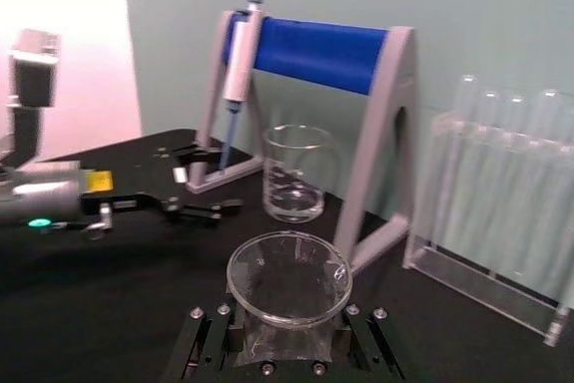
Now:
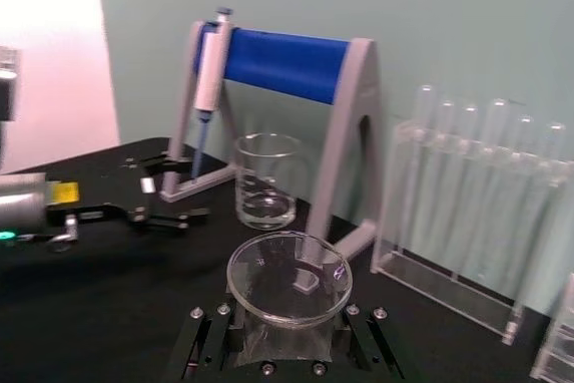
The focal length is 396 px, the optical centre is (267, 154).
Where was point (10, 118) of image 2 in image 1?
[50, 104]
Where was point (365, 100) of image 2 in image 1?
[402, 91]
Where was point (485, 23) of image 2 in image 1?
[533, 10]
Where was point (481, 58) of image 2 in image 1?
[527, 47]
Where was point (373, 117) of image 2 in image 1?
[409, 109]
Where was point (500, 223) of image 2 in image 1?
[543, 219]
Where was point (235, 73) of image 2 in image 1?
[266, 63]
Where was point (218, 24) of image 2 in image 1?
[249, 13]
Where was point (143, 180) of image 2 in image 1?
[176, 170]
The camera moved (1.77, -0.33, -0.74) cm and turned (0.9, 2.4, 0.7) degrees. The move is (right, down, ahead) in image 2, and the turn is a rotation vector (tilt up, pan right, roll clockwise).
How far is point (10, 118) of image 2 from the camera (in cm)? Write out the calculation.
Same point in image 1: (50, 104)
Lens distortion: small
Without the rotation = (50, 104) rotated by (-0.9, -2.4, -0.7) degrees = (28, 112)
Disparity in x = 28 - 10 = 18 px
Pixels from centre = 28 - 267 = -239 px
Depth = (focal length × move right - pixels from centre × move ahead) / disparity = (396 × 1.77 - (-239) × (-0.74)) / 18 = (700.92 - 176.86) / 18 = 524.06 / 18 = 29.1 cm
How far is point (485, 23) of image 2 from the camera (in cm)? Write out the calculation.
Same point in image 1: (533, 10)
Lens distortion: small
Without the rotation = (533, 10) rotated by (-0.9, -2.4, -0.7) degrees = (507, 18)
Disparity in x = 507 - 485 = 22 px
Pixels from centre = 507 - 267 = 240 px
Depth = (focal length × move right - pixels from centre × move ahead) / disparity = (396 × 1.77 - 240 × (-0.74)) / 22 = (700.92 - (-177.6)) / 22 = 878.52 / 22 = 39.9 cm
